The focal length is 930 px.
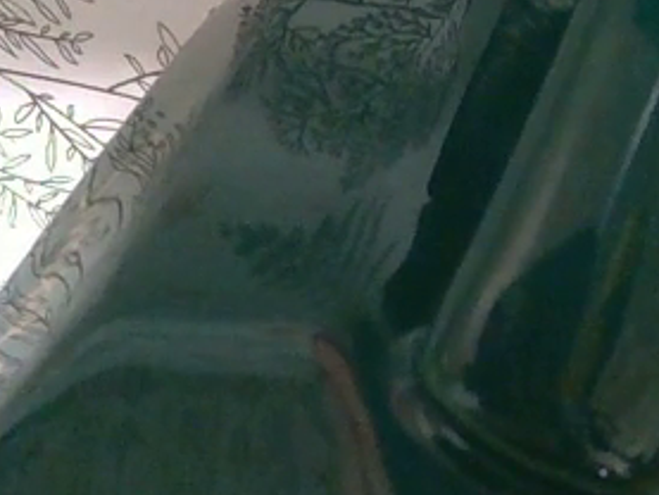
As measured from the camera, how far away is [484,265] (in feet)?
0.208

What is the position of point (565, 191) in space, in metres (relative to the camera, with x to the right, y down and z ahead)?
(0.016, -0.004, 0.062)

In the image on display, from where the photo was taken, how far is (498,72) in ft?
0.270

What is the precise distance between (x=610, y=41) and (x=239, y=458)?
0.037m

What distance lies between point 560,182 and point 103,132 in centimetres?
10.4

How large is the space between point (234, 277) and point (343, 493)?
0.063ft

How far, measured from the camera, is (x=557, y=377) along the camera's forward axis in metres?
0.062

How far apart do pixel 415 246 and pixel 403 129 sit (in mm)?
16

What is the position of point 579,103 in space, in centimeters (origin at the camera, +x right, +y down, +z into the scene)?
(1.7, -1.0, 6.3)

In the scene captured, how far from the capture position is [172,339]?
62 millimetres

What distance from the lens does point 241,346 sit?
61 millimetres

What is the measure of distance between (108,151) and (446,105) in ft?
0.165

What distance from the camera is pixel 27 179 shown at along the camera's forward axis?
160mm

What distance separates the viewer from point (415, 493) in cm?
5.8

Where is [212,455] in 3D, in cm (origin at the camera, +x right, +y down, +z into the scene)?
(-0.7, 1.3, 5.6)

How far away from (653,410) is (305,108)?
42 mm

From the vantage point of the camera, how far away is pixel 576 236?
0.203 feet

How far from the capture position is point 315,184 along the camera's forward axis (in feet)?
0.251
